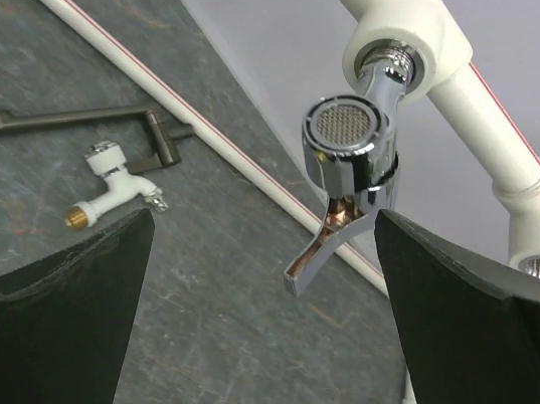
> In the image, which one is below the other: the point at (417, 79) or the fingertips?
The fingertips.
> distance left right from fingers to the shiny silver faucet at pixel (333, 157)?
Right 20 millimetres.
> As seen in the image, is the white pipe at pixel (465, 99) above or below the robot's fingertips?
Above.
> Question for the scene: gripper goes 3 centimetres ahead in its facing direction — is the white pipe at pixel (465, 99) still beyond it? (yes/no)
Yes.
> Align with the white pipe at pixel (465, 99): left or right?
Right.
